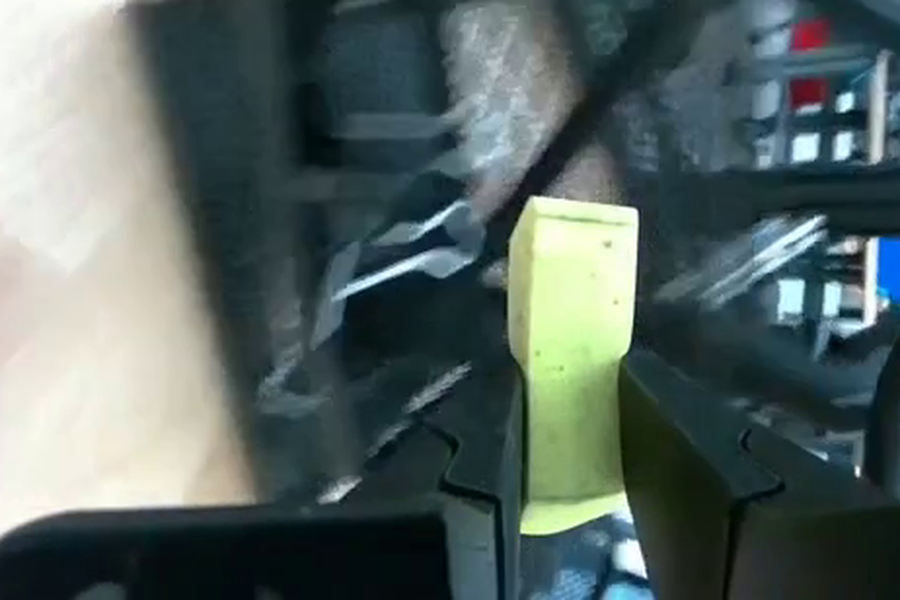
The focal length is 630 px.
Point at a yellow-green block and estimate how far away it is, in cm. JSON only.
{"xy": [573, 238], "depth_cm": 9.6}
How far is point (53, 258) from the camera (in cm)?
11.3
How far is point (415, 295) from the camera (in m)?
0.165
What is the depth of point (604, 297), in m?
0.097
